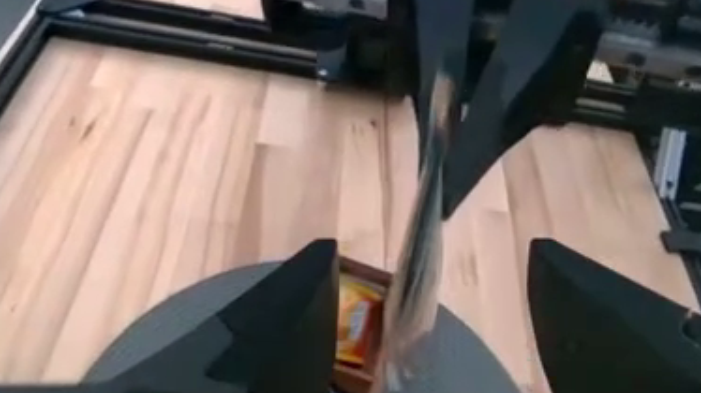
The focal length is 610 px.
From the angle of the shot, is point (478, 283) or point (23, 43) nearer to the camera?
point (478, 283)

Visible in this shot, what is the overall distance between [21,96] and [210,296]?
30.5cm

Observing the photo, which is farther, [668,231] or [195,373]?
[668,231]

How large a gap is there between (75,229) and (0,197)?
74 mm

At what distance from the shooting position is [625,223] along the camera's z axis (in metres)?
0.67

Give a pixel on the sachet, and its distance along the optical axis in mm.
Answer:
[424, 225], 161 mm

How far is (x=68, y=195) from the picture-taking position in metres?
0.56

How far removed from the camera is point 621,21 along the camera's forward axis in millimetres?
199

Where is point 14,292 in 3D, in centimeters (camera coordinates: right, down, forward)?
(-26.7, 7.6, 49.8)

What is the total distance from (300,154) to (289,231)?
10.0cm

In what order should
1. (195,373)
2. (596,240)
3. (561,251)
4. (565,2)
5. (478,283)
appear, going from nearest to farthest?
(195,373) → (561,251) → (565,2) → (478,283) → (596,240)

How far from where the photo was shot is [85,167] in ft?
1.93

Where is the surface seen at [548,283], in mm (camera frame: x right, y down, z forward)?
(31, 13, 93)

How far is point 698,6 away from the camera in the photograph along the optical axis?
18.2cm

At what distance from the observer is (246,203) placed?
0.59 metres

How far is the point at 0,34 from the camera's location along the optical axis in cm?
188.6

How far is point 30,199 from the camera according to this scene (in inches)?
21.81

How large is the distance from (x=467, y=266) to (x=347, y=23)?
0.39 meters
